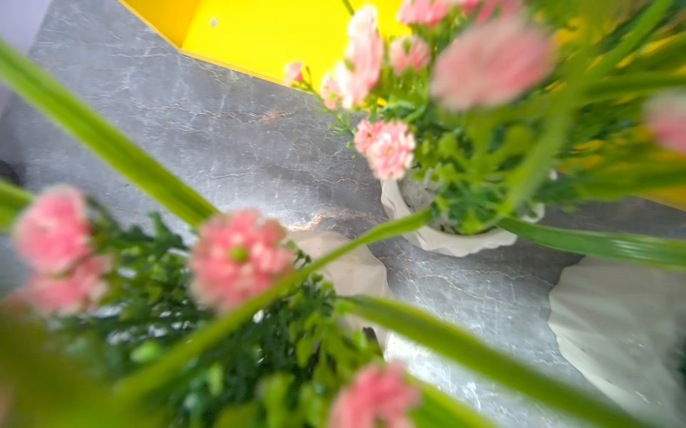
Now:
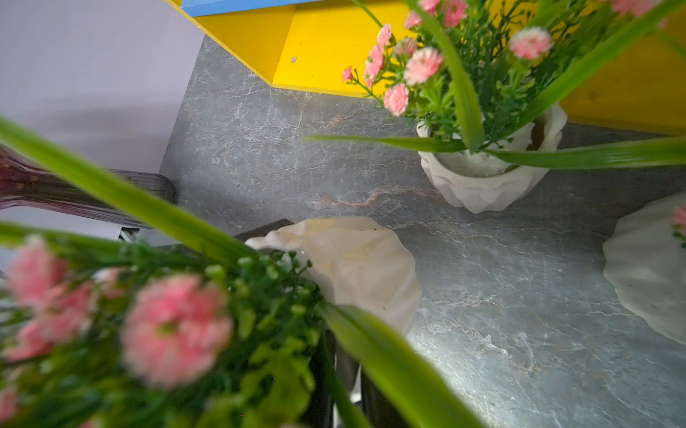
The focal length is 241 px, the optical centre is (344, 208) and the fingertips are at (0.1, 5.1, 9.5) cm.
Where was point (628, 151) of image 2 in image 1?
[648, 247]
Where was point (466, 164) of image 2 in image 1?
[440, 220]
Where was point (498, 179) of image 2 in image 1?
[474, 242]
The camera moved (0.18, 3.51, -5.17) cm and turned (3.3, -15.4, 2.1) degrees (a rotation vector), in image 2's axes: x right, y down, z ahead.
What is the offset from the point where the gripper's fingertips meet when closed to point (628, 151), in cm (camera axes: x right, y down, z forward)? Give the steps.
Same point in image 1: (648, 247)
Lens distortion: small
Corrected for the turn = (648, 247) rotated by (-3.3, 15.4, -2.1) degrees = (923, 270)
Parallax in x = 923 - 628 = 295 px
Pixels from centre = 923 - 344 = 579 px
Depth = (focal length × move right - pixels from centre × move ahead) / parallax = (241 × 0.18 - 579 × (-5.17)) / 295 = (43.38 - (-2993.43)) / 295 = 3036.81 / 295 = 10.3 cm
Right of the camera = (x - centre x) × depth / focal length = (628 - 344) × 10.3 / 241 = 12.1 cm
Down from the camera = (y - centre y) × depth / focal length = (151 - 208) × 10.3 / 241 = -2.4 cm
From the fingertips = (right, down, depth) - fingertips = (12.1, -2.4, 10.3) - (0.1, 5.1, 9.5) = (12.0, -7.5, 0.8) cm
Would the fingertips close on that exact spot? no
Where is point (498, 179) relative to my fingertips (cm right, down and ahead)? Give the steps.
Same point in image 1: (474, 242)
Lens distortion: small
Corrected for the turn = (474, 242) rotated by (-3.3, 15.4, -2.1) degrees = (579, 258)
Parallax in x = 579 - 498 = 81 px
Pixels from centre = 579 - 344 = 235 px
Depth = (focal length × move right - pixels from centre × move ahead) / parallax = (241 × 0.18 - 235 × (-5.17)) / 81 = (43.38 - (-1214.95)) / 81 = 1258.33 / 81 = 15.5 cm
Right of the camera ≈ 9.9 cm
Down from the camera ≈ -1.7 cm
From the fingertips = (right, down, depth) - fingertips = (9.9, -1.7, 15.5) - (0.1, 5.1, 9.5) = (9.8, -6.8, 6.0) cm
Would the fingertips close on that exact spot? no
